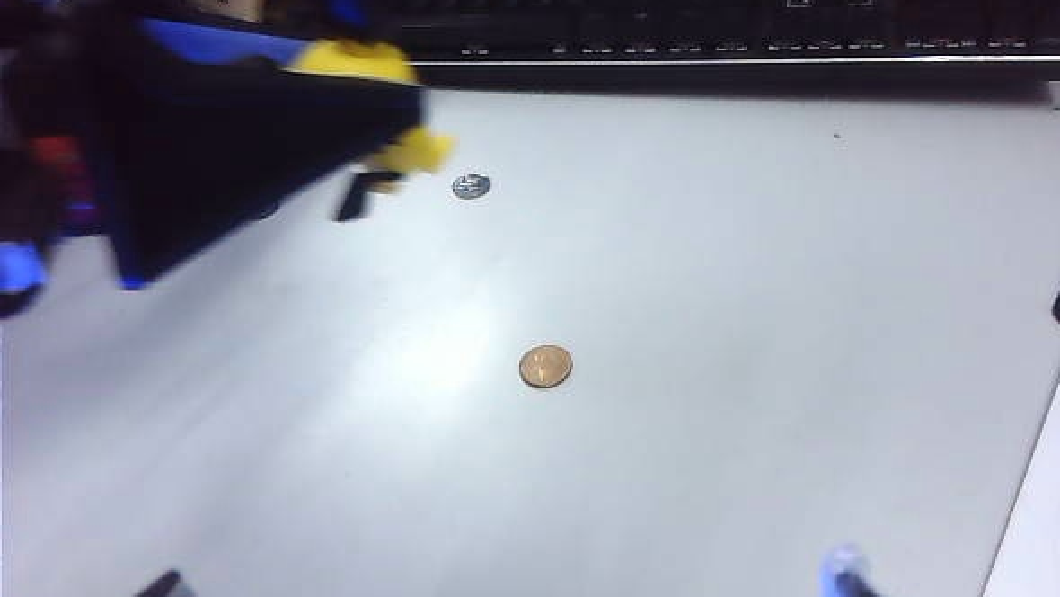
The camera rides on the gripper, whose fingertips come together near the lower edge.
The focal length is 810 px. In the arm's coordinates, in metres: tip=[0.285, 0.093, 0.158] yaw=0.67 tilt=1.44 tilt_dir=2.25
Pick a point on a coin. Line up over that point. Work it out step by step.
Coin: at (543, 367)
Where the gripper would land: below the picture
Error right in the picture: about -0.025 m
Error up in the picture: about 0.162 m
Picture right, in the arm's axes = (cos(yaw), sin(yaw)) = (cos(0.67), sin(0.67)) = (0.784, 0.621)
Picture up, in the arm's axes = (-sin(yaw), cos(yaw)) = (-0.621, 0.784)
Move = error right * picture right + error up * picture up = -0.025 * (0.784, 0.621) + 0.162 * (-0.621, 0.784) = (-0.120, 0.111) m
New position = tip + move = (0.285, 0.093) + (-0.120, 0.111) = (0.165, 0.204) m
Distance to move = sqrt((-0.120)^2 + 0.111^2) = 0.163 m
Lined up before moving (within 0.02 m)? 0.163 >= 0.02, so no
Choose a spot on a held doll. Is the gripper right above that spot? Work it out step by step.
Held doll: at (362, 58)
Where the gripper would land: below the picture
Error right in the picture: about -0.053 m
Error up in the picture: about 0.150 m
Picture right, in the arm's axes = (cos(yaw), sin(yaw)) = (cos(0.67), sin(0.67)) = (0.784, 0.621)
Picture up, in the arm's axes = (-sin(yaw), cos(yaw)) = (-0.621, 0.784)
Move = error right * picture right + error up * picture up = -0.053 * (0.784, 0.621) + 0.150 * (-0.621, 0.784) = (-0.135, 0.085) m
New position = tip + move = (0.285, 0.093) + (-0.135, 0.085) = (0.150, 0.178) m
Distance to move = sqrt((-0.135)^2 + 0.085^2) = 0.160 m
Lined up (within 0.02 m)? 0.160 >= 0.02, so no
